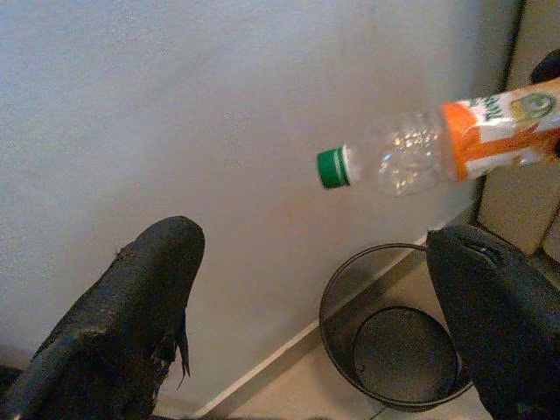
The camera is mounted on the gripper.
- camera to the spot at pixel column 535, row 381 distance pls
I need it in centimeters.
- 6.1 centimeters
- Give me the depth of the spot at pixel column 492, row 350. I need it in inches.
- 2.8 inches
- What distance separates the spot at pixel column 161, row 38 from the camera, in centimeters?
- 27.2 centimeters
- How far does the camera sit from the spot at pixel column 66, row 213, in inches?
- 12.4 inches
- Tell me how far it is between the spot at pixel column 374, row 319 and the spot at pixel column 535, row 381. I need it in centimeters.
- 78.2 centimeters
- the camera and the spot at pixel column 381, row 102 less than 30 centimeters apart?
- no
